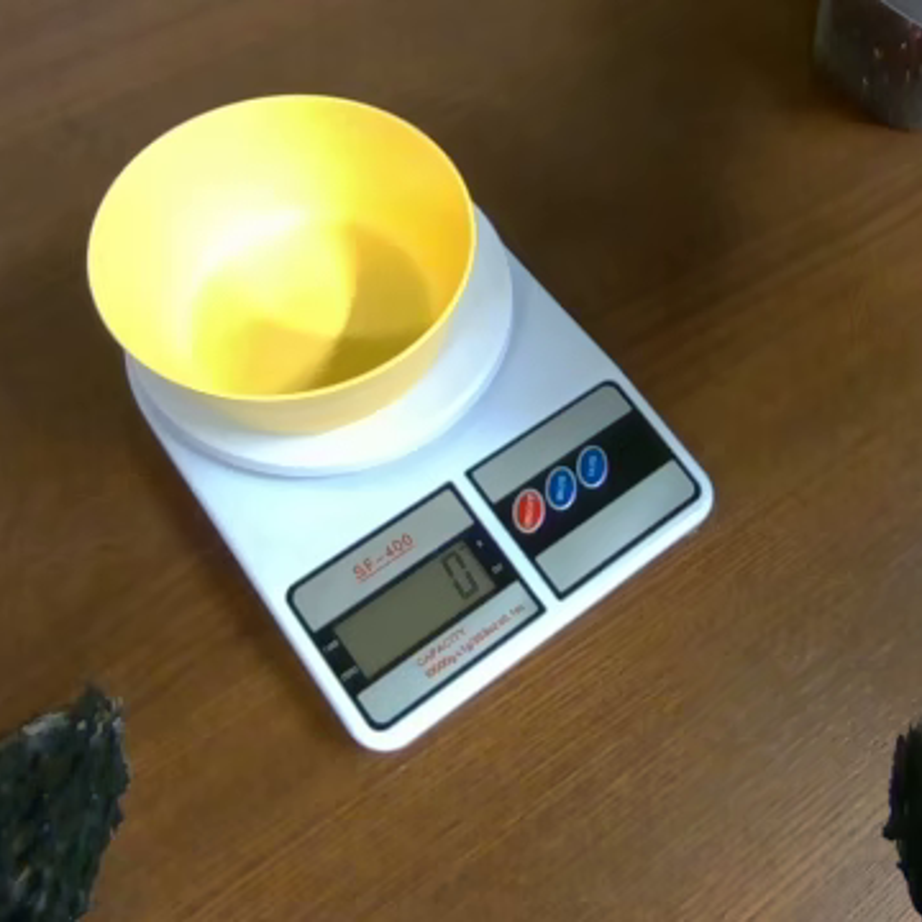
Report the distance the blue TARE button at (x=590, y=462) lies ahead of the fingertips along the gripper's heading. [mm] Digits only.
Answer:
201
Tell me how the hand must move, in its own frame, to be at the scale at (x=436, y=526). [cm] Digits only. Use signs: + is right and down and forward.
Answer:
(-2.9, 7.4, 17.8)
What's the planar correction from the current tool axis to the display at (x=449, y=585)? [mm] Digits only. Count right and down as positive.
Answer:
(-24, 90)
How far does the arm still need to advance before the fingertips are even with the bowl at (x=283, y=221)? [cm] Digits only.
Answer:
24.7
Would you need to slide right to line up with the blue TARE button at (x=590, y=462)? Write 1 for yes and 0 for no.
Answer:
1
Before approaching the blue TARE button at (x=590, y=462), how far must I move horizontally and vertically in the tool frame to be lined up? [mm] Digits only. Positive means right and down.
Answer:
(26, 61)
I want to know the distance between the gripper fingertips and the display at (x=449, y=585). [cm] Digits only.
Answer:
18.9
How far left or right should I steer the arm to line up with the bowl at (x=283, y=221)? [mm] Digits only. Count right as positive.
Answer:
-89
